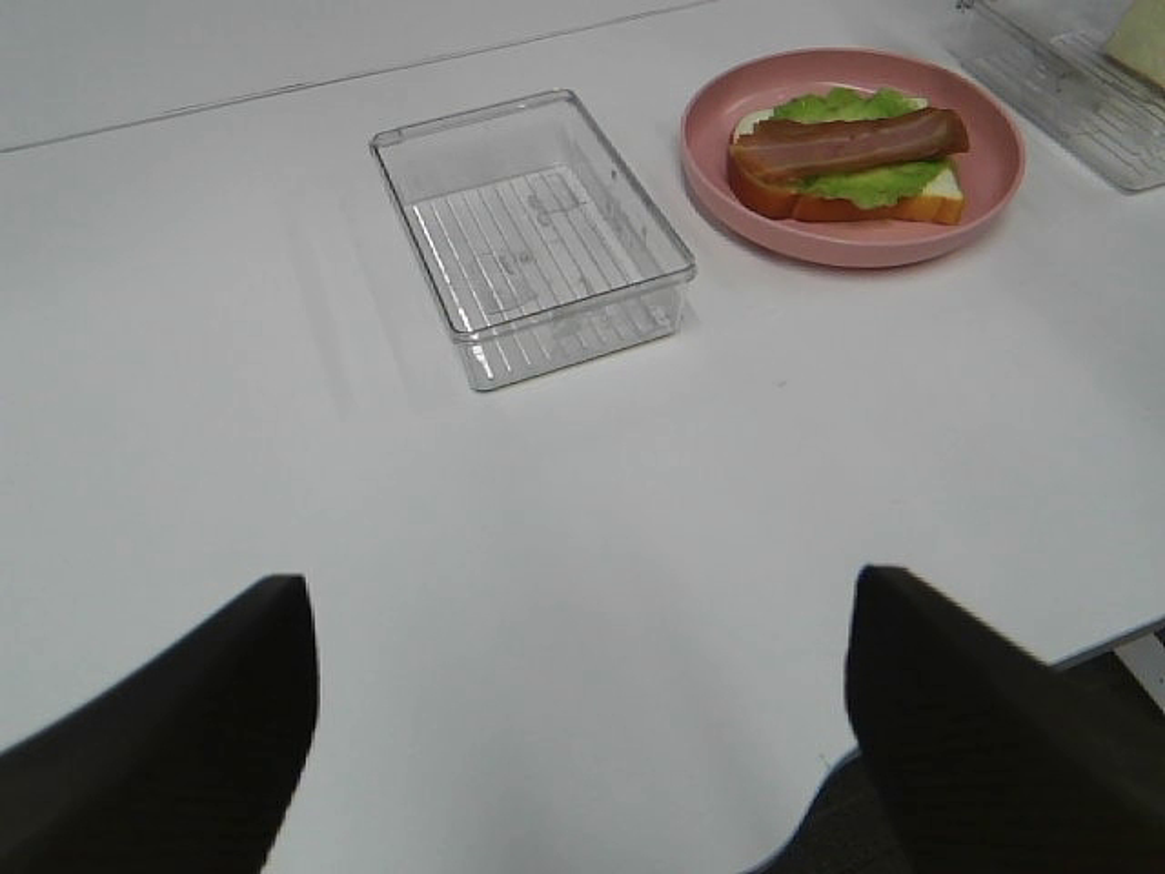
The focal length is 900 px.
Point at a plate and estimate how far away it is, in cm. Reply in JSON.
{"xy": [770, 81], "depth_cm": 63.2}
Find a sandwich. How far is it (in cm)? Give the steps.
Location: (840, 155)
Edge pixels: (728, 153), (950, 156)
Size in pixels = sqrt((950 - 728)^2 + (156 - 153)^2) = 222 px
Real size ≈ 13.5 cm
Distance from the camera = focal length * real size / size in pixels = 900 * 13.5 / 222 = 54.7 cm
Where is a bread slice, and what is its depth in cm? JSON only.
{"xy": [940, 201], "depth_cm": 53.3}
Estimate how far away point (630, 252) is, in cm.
54.2
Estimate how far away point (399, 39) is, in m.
0.718
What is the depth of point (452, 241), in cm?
55.7
